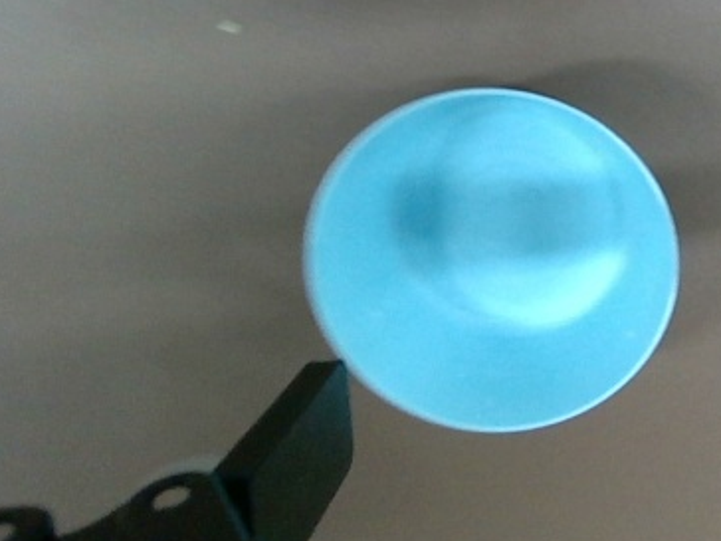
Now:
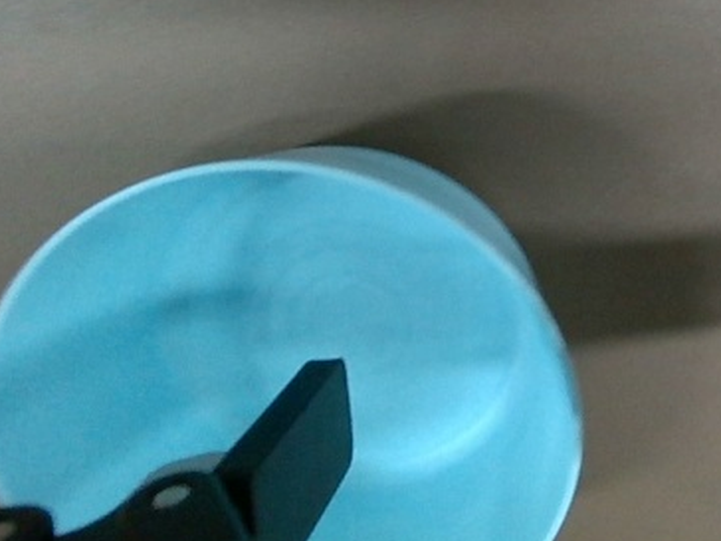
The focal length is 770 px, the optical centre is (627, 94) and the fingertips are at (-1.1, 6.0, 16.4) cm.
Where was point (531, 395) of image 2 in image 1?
[634, 270]
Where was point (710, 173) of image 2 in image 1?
out of view
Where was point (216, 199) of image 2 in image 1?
[449, 118]
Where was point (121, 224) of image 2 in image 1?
[399, 131]
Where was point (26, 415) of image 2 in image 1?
[327, 265]
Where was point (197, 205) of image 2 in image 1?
[437, 121]
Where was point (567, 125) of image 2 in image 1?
[663, 84]
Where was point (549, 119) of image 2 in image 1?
[651, 80]
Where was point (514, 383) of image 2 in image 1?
[619, 265]
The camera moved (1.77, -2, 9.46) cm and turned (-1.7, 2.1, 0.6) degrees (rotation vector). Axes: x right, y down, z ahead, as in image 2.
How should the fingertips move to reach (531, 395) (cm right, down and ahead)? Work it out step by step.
Match in image 1: (634, 270)
Lens distortion: small
Without the rotation = (634, 270) rotated by (1.7, -2.1, -0.6) degrees = (608, 246)
Parallax in y = 246 - 395 = -149 px
Pixels from centre = 246 - 94 = 152 px
Depth = (focal length × move down - pixels from centre × move ahead) / parallax = (770 × (-2) - 152 × 9.46) / (-149) = (-1540 - 1437.92) / (-149) = -2977.92 / (-149) = 20.0 cm
Right of the camera = (x - centre x) × depth / focal length = (531 - 627) × 20.0 / 770 = -2.5 cm
Down from the camera = (y - centre y) × depth / focal length = (395 - 94) × 20.0 / 770 = 7.8 cm
Offset = (right, down, depth) - fingertips = (-2.5, 7.8, 20.0) - (-1.1, 6.0, 16.4) = (-1.4, 1.8, 3.6) cm
Between the fingers? no
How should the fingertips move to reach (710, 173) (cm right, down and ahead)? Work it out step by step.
Match in image 1: out of view, so can't triangulate
Estimated depth ≈ 19.7 cm
Right of the camera = (x - centre x) × depth / focal length = (710 - 627) × 19.7 / 770 = 2.1 cm
Down from the camera = (y - centre y) × depth / focal length = (173 - 94) × 19.7 / 770 = 2.0 cm
Offset = (right, down, depth) - fingertips = (2.1, 2.0, 19.7) - (-1.1, 6.0, 16.4) = (3.2, -4.0, 3.3) cm
Between the fingers? no
